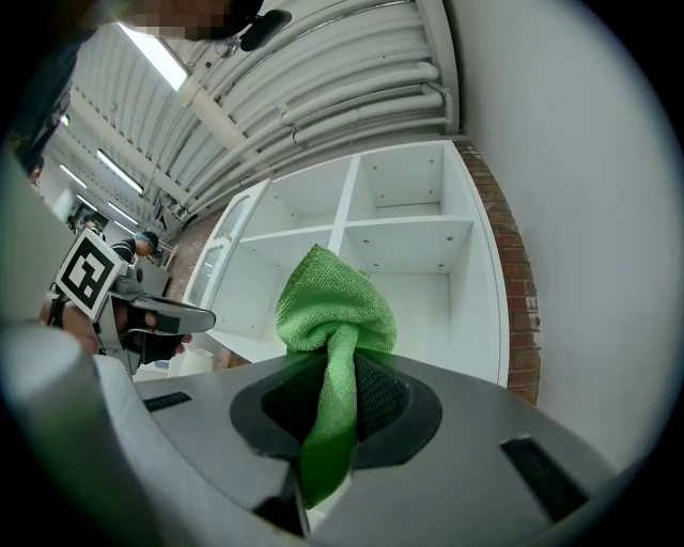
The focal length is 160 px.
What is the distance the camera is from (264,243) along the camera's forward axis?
0.491 meters

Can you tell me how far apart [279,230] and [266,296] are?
306mm

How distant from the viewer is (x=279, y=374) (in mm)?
64

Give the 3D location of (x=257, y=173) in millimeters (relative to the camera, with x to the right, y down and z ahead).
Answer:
(-885, -993, 1410)

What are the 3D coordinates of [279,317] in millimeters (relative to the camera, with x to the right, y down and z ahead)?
(-41, 31, 98)

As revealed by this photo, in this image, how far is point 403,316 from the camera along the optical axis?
0.448m

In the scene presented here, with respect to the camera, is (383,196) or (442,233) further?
(383,196)

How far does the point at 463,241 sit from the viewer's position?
0.999ft

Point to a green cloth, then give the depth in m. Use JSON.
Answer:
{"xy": [332, 303], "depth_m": 0.096}

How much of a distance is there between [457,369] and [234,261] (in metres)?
0.718

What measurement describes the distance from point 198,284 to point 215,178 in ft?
5.656

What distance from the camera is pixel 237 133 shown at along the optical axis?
46.29 inches

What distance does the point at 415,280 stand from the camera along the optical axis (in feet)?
1.570

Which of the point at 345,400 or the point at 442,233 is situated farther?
the point at 442,233

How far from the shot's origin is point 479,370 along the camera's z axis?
18.4 centimetres

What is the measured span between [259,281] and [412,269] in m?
0.567

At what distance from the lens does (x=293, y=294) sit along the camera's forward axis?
0.095 meters
